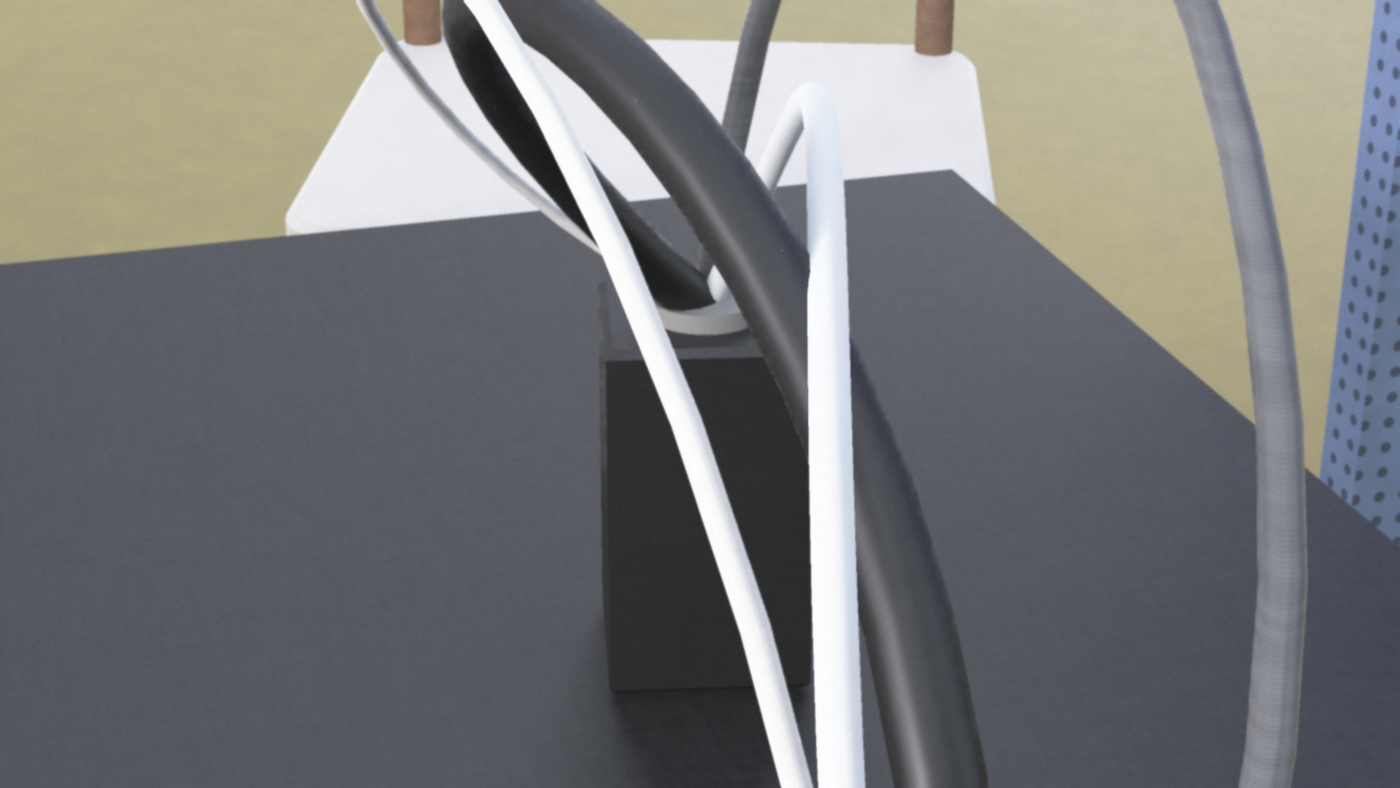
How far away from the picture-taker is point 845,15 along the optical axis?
3614 millimetres

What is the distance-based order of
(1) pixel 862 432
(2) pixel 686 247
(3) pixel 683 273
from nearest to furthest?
(1) pixel 862 432 < (3) pixel 683 273 < (2) pixel 686 247

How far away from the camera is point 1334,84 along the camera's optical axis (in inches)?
130.92

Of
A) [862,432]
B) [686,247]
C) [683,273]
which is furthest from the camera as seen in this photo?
[686,247]

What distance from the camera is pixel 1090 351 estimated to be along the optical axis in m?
0.880

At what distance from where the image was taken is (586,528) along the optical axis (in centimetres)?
75.7

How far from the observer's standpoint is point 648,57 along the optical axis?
41.0cm

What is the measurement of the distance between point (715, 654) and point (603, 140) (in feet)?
3.424

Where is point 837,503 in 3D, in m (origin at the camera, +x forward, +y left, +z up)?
(0.341, -0.019, -0.015)

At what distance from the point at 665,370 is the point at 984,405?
1.839 ft

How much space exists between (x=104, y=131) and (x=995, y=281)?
2365 mm

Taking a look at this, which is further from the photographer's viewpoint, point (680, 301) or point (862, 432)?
point (680, 301)

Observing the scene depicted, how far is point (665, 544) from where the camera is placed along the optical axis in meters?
0.652

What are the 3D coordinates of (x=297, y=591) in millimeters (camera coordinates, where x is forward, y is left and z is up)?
(721, 115, -56)

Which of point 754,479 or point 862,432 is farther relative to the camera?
point 754,479

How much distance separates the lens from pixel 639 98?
40.3cm

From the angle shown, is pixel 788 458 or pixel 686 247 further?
pixel 686 247

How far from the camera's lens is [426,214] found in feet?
5.088

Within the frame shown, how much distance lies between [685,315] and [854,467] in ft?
0.919

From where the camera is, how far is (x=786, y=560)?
656mm

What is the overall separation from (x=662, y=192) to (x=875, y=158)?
15.3 cm

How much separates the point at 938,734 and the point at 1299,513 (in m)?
0.080

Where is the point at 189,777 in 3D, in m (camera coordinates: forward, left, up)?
(0.633, 0.128, -0.096)
